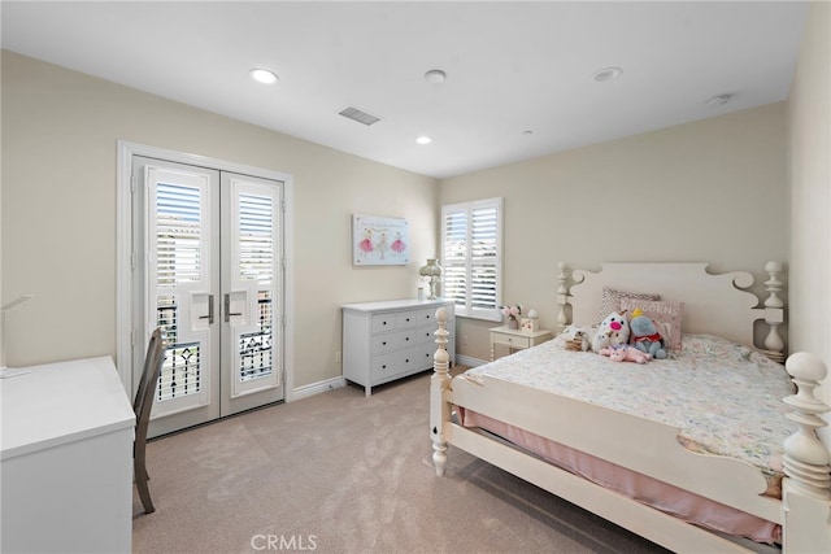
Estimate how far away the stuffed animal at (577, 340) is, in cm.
276.6
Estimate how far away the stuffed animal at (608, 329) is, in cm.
262.9
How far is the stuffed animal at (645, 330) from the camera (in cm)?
254.3
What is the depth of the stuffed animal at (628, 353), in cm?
243.2
